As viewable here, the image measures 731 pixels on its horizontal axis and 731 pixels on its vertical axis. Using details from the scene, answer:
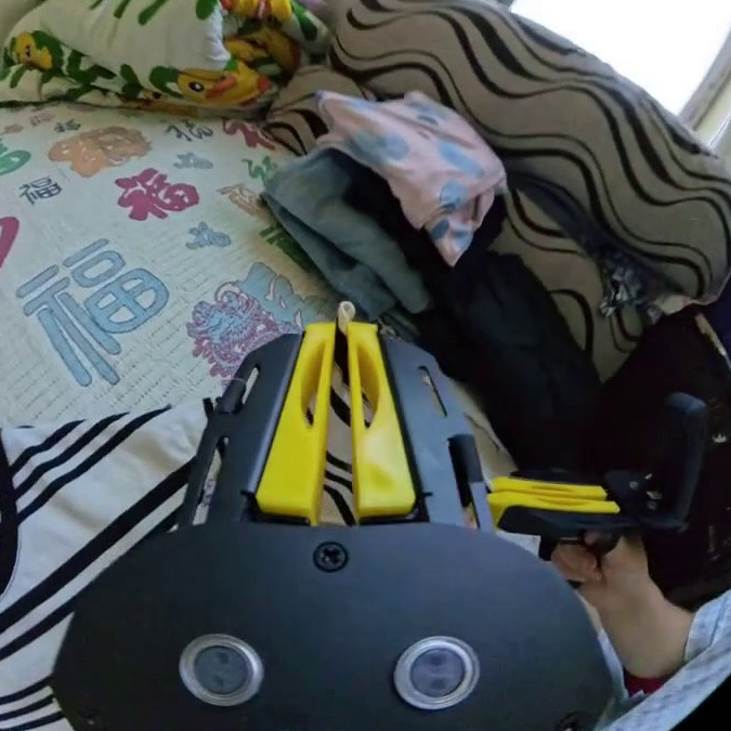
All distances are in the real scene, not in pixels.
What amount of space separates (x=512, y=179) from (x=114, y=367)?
677 mm

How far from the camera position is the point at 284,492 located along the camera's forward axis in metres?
0.07

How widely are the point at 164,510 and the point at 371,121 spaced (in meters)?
0.47

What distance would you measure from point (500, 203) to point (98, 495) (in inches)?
26.67

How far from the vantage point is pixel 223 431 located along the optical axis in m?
0.08

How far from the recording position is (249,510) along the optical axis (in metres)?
0.07

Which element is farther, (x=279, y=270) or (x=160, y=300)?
(x=279, y=270)

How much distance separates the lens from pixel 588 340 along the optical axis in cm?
54.3

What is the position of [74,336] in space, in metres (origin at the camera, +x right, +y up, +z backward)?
(-0.269, 0.016, -0.200)

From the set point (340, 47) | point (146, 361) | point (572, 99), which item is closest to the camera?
point (146, 361)

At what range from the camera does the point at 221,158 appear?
16.61 inches

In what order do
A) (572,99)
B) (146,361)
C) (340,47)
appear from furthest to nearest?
(340,47) → (572,99) → (146,361)

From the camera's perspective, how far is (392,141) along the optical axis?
30.9cm

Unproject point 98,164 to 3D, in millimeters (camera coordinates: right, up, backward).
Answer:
(-411, 294, -279)

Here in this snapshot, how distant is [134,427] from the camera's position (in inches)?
8.09

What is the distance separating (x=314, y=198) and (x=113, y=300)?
0.28 metres

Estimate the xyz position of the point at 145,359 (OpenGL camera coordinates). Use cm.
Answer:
(-20.1, -0.1, -23.5)

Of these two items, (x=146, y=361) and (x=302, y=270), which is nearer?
(x=146, y=361)

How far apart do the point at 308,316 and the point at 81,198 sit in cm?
35.9

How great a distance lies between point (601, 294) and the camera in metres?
0.51

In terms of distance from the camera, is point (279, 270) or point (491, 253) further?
point (491, 253)

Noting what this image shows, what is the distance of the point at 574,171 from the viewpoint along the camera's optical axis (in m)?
0.41

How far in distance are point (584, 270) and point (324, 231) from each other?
51.5 centimetres
